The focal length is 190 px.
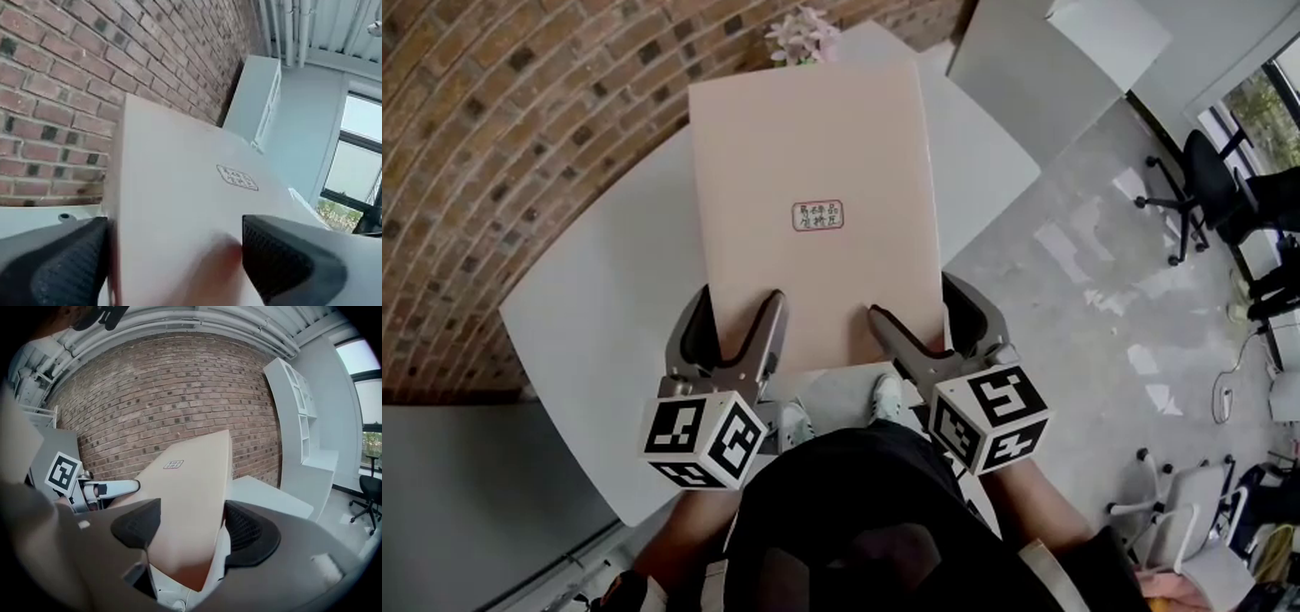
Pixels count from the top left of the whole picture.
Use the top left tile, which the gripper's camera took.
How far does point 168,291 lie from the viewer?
71 mm

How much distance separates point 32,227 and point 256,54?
7.061 ft

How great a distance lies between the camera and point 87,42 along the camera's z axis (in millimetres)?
419

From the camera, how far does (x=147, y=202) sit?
0.312ft

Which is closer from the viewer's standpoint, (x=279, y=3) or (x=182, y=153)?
(x=182, y=153)

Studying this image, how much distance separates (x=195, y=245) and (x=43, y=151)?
54.4 centimetres

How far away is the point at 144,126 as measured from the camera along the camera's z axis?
119 mm

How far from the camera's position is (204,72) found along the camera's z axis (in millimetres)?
1007

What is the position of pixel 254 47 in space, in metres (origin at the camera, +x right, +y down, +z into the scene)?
(0.641, -1.017, 1.626)

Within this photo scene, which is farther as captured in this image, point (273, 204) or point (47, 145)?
point (47, 145)

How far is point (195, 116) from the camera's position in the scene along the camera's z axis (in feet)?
3.610

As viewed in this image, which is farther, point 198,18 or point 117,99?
point 198,18

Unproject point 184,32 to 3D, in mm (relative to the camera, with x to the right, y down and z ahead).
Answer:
(-20, -541, 739)

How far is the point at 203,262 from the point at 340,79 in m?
3.070

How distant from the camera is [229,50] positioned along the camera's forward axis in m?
1.177

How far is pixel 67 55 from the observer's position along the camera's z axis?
0.389 metres

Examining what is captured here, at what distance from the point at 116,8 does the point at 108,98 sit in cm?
29.2
